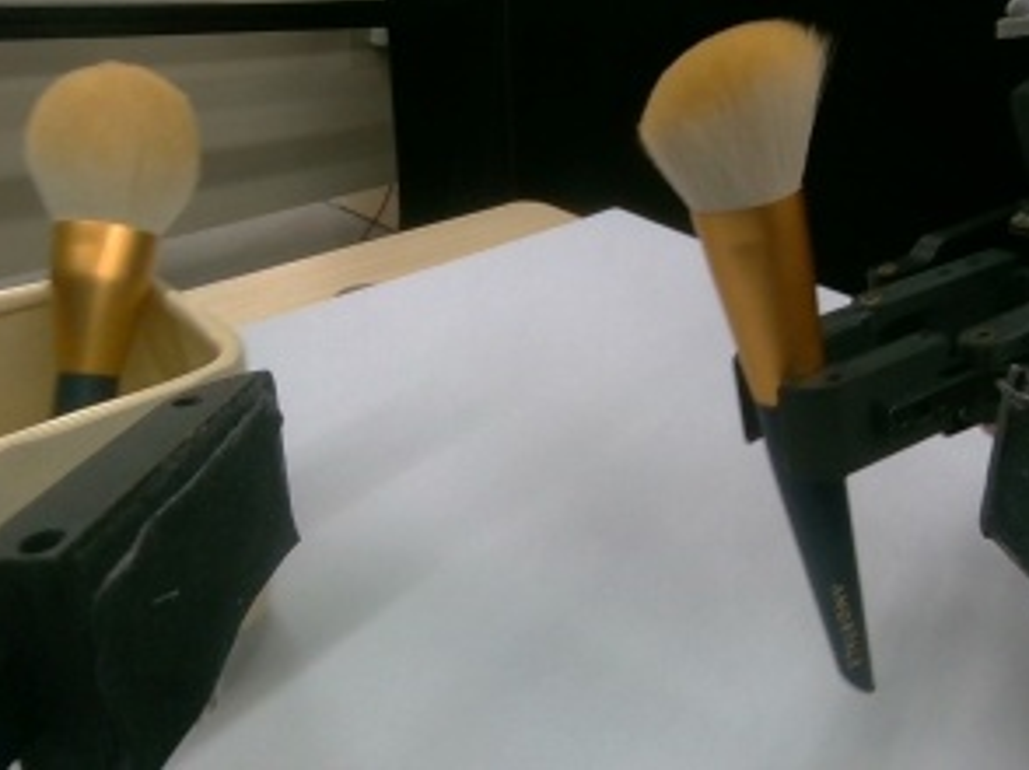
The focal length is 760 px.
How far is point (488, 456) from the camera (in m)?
0.358
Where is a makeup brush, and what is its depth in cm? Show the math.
Pixel: (113, 131)
Opposite edges: (102, 64), (135, 331)
Span in pixels = √((135 - 102)² + (331 - 64)²) = 269 px
Physical span ≈ 8.0 cm
Distance from the camera = focal length × physical span / span in pixels = 760 × 8.0 / 269 = 22.6 cm
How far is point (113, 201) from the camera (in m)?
0.223
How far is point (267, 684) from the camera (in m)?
0.244
